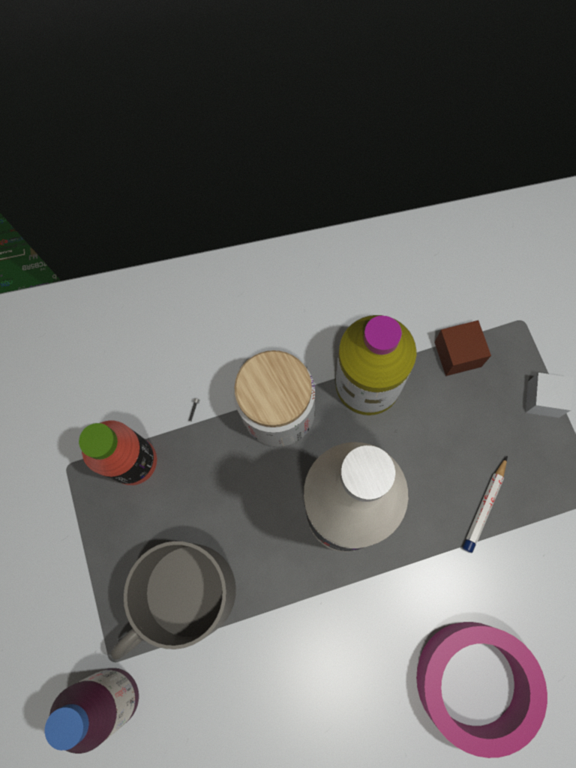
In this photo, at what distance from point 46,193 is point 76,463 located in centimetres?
44.5

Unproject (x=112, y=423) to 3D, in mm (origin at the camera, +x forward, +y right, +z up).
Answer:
(598, -160, -36)

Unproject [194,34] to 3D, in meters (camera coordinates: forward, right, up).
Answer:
(0.715, -0.102, 0.381)

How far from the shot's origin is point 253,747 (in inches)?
23.84

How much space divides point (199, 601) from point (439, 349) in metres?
0.352

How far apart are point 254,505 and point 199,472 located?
66 millimetres

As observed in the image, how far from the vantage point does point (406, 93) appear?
87.9 cm

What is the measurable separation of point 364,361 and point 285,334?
167 mm

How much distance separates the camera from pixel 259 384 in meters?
0.591

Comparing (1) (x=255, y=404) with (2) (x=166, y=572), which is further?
(2) (x=166, y=572)

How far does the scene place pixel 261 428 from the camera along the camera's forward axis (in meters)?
0.599

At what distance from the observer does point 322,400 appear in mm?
689

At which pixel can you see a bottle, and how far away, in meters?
(373,364), 0.561 meters

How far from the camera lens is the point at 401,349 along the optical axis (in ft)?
1.844

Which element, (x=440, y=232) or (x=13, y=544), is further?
(x=440, y=232)

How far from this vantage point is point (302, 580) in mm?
642

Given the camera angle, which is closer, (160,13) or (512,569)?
(512,569)

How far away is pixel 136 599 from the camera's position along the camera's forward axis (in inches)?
23.59
